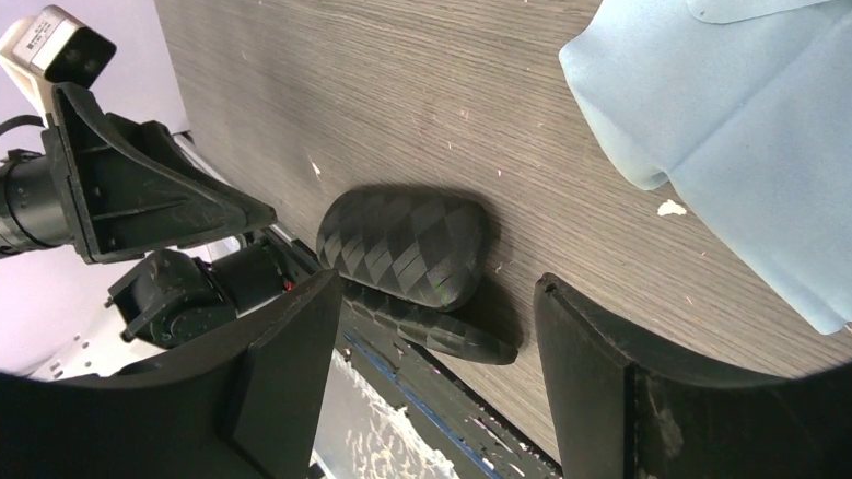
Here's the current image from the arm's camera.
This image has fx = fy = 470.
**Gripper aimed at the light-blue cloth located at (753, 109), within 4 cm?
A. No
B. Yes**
A

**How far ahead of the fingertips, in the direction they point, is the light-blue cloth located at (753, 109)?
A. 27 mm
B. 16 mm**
A

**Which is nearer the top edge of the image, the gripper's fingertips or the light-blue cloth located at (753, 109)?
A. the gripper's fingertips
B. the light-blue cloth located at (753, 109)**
B

